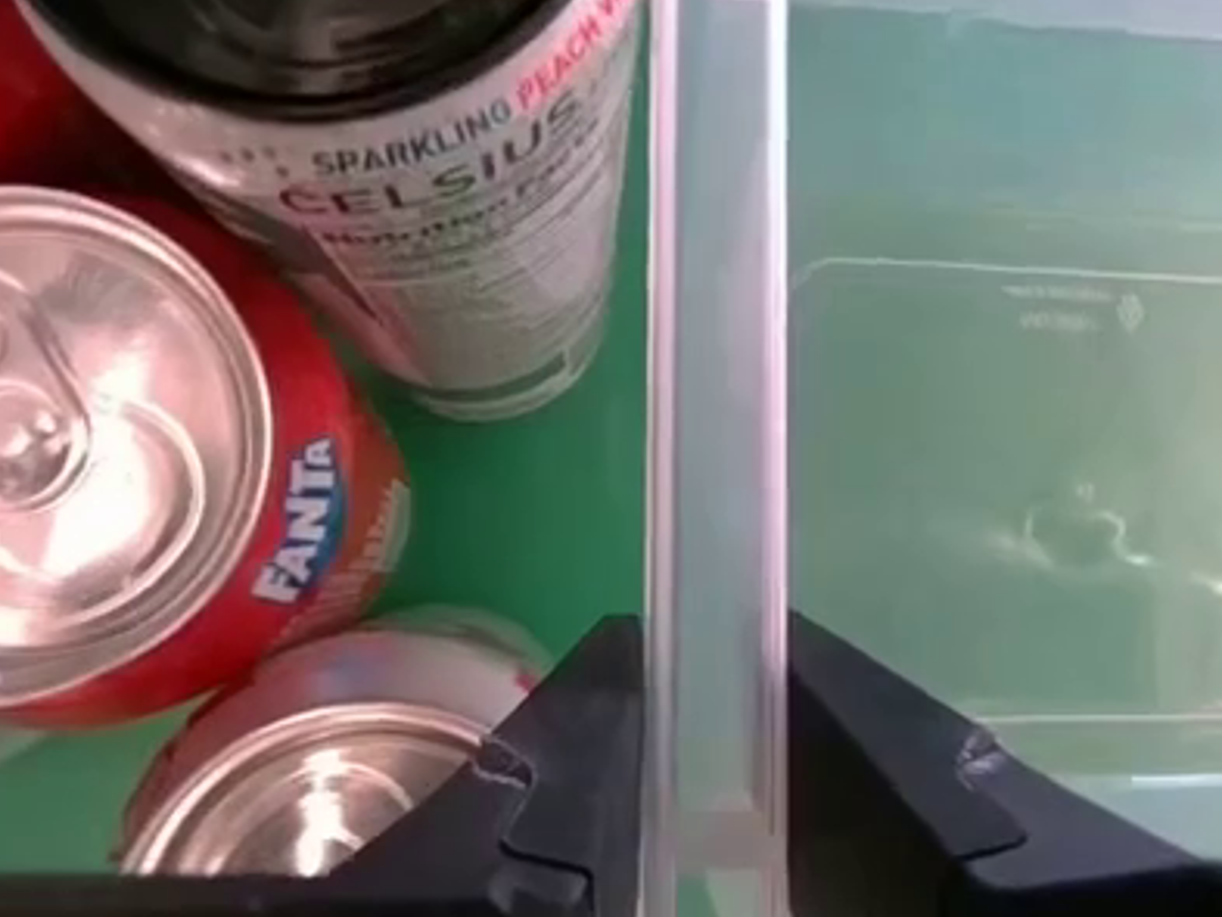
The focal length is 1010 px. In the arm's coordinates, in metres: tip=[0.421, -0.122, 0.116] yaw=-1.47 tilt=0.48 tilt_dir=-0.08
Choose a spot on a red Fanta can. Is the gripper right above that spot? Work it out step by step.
Red Fanta can: pixel (10, 455)
Spot straight below the gripper: (718, 671)
Gap right in the image ~ -0.070 m
Gap up in the image ~ 0.021 m
Image right, in the arm's axes = (cos(yaw), sin(yaw)) = (cos(-1.47), sin(-1.47)) = (0.101, -0.995)
Image up, in the arm's axes = (-sin(yaw), cos(yaw)) = (0.995, 0.101)
Move = gap right * image right + gap up * image up = -0.070 * (0.101, -0.995) + 0.021 * (0.995, 0.101) = (0.014, 0.072) m
New position = tip + move = (0.421, -0.122) + (0.014, 0.072) = (0.435, -0.050) m
Length of the move = sqrt(0.014**2 + 0.072**2) = 0.073 m
Lined up (within 0.02 m)? 0.073 >= 0.02, so no
